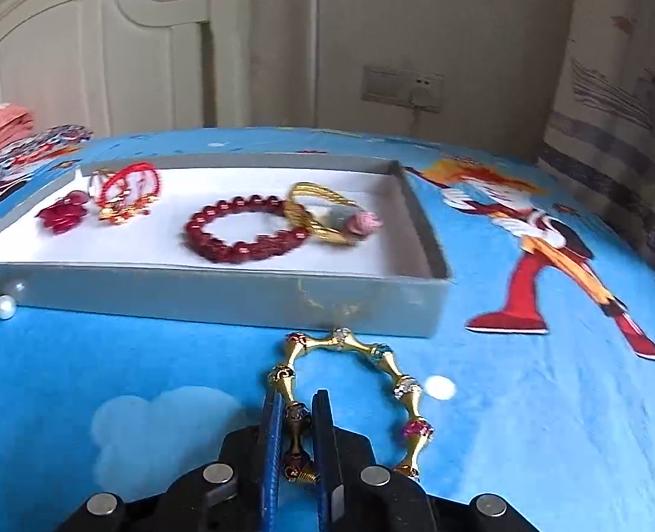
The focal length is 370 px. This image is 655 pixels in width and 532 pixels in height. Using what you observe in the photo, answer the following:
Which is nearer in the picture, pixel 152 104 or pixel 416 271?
pixel 416 271

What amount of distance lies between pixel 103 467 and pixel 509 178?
1.580 feet

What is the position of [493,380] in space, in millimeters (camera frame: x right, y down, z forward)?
(73, 47, 145)

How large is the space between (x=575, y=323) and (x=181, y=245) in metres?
0.244

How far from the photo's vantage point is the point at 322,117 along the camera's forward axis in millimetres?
826

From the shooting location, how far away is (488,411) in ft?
0.430

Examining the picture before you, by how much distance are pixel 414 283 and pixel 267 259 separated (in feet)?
0.300

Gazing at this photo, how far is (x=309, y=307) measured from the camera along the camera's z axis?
155 mm

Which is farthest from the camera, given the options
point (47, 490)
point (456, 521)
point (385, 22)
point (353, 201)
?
point (385, 22)

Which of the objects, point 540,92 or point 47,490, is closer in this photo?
point 47,490

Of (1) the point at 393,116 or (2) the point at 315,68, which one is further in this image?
(1) the point at 393,116

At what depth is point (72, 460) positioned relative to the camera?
0.317 feet

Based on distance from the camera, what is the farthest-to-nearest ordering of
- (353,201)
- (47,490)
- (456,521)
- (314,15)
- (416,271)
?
(314,15) > (353,201) > (416,271) > (47,490) > (456,521)

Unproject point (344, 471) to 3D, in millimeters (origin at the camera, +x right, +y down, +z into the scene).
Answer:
(5, 47, 76)

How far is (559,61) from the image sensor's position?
61.7 centimetres

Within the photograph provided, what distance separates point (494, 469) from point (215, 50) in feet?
2.924

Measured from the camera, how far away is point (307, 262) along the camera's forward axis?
208mm

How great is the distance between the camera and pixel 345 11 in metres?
0.688

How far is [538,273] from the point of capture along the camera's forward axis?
0.744 feet

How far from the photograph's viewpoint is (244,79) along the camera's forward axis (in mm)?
780

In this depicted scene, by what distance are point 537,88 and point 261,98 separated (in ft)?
2.103

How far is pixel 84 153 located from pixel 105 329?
16.08 inches

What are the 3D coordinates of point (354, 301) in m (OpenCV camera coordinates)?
(0.011, 0.015, 0.153)
